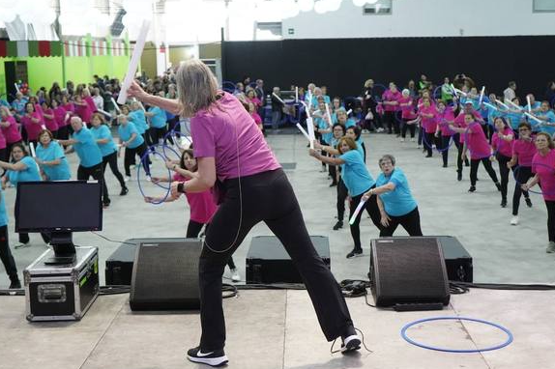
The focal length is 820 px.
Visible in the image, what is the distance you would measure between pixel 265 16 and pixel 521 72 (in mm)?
12326

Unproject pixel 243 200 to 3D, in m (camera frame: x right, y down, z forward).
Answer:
(-0.19, 0.09, 4.46)

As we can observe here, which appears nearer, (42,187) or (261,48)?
(42,187)

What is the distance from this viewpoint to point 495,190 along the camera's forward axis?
1549 cm

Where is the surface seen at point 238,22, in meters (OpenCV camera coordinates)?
(-2.17, -8.99, 45.65)

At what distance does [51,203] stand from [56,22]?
26.0m

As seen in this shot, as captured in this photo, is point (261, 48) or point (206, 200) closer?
point (206, 200)

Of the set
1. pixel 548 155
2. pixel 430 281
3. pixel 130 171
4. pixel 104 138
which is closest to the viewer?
pixel 430 281

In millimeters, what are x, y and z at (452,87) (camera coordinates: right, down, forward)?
(4700, -2617, 22057)

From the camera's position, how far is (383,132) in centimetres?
2662

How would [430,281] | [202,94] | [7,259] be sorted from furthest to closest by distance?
1. [7,259]
2. [430,281]
3. [202,94]

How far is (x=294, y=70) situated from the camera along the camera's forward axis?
30.4 m

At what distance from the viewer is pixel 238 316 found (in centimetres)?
552

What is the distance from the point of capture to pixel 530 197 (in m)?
14.7

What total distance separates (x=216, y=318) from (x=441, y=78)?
26408mm

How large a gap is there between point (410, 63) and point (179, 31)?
21.4 metres

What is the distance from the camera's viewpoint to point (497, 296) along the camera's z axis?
5.77 m

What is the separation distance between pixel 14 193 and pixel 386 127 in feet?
47.6

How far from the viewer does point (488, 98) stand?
21699 mm

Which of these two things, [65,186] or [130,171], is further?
[130,171]

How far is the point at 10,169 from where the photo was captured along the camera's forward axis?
10923mm

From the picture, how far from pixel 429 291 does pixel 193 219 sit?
3768 millimetres

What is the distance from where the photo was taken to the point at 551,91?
26920mm
